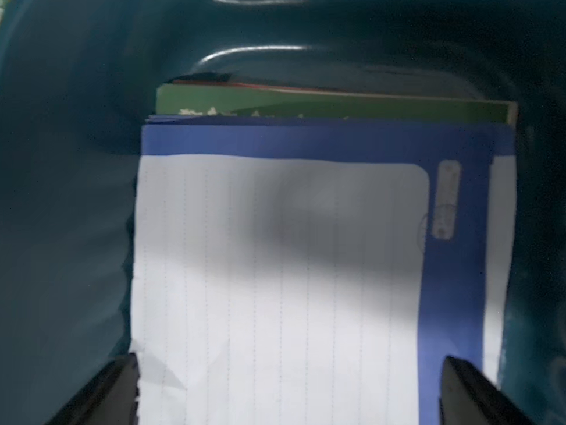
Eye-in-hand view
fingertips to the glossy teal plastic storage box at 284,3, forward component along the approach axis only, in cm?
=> Approx. 6.8 centimeters.
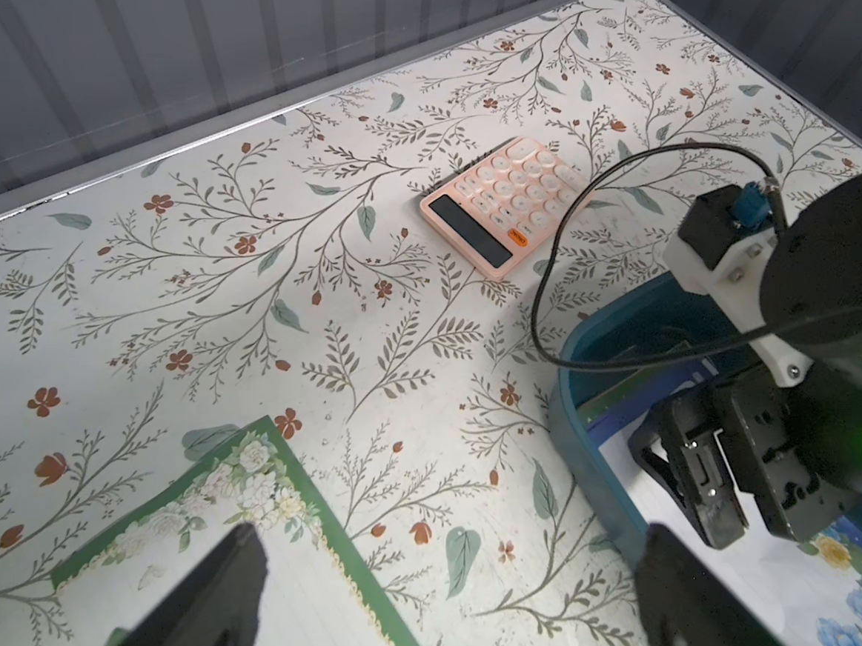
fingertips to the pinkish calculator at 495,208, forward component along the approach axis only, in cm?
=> Approx. 30.9 centimeters.
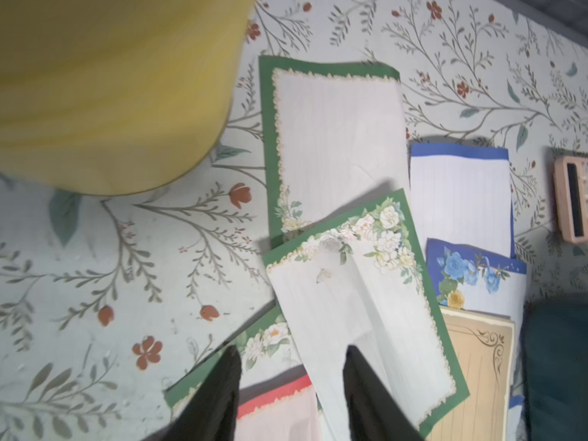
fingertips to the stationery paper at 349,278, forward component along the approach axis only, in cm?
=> Approx. 9.0 centimeters.
